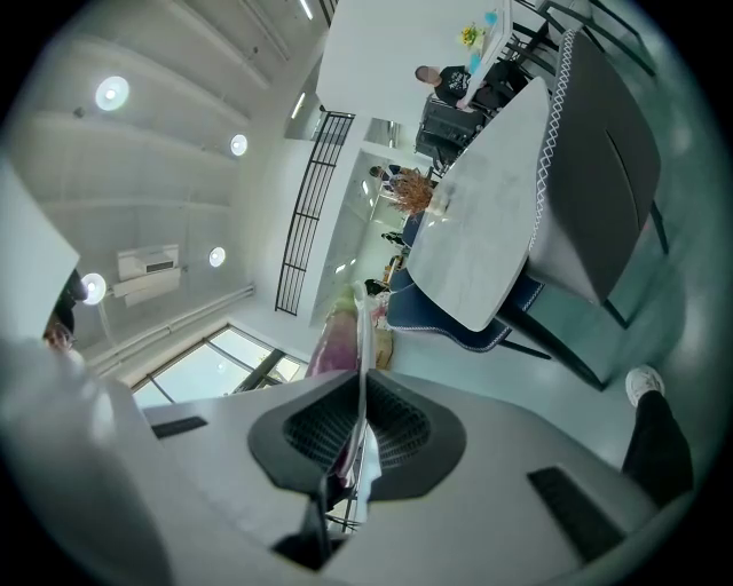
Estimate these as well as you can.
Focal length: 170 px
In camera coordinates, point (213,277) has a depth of 4.4 meters.
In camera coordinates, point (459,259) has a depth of 0.4 meters.
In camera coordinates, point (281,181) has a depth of 4.3 meters.
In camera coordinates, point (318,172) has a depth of 4.2 meters.
